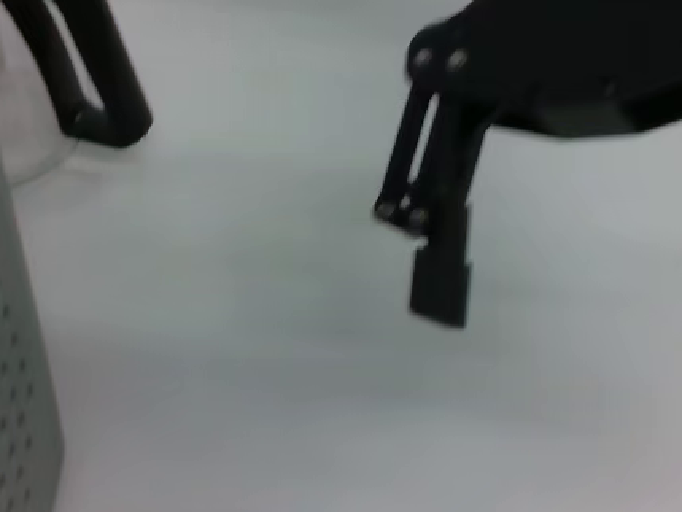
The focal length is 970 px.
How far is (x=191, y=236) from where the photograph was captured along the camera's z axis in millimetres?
408

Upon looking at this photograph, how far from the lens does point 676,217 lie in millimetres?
425

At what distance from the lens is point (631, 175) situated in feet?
1.463

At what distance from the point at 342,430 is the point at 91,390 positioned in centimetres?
9.1

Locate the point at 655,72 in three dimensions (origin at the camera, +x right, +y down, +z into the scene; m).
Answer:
(0.068, -0.040, 0.217)

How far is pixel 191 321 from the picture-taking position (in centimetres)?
36.9

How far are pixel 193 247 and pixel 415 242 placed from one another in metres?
0.093

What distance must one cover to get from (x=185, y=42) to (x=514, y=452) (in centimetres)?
31.1

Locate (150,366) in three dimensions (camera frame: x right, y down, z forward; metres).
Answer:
(-0.070, 0.041, 0.351)

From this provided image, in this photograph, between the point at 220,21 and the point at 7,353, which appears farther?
the point at 220,21

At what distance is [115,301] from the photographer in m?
0.377

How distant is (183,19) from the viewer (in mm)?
550

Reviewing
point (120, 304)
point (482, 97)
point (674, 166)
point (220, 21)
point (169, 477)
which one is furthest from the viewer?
point (220, 21)

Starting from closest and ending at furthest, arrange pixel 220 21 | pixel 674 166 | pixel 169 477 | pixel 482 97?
pixel 482 97
pixel 169 477
pixel 674 166
pixel 220 21

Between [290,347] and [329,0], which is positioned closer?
[290,347]

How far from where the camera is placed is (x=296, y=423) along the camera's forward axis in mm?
332

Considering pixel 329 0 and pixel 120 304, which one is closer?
pixel 120 304

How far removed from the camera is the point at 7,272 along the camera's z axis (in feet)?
0.805

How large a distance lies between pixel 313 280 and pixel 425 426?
0.273 ft

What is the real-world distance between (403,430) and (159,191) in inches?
6.60

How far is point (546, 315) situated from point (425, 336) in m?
0.048

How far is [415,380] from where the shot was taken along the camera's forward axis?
0.349m

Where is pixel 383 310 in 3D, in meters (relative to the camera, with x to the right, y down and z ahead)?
(0.017, 0.021, 0.376)
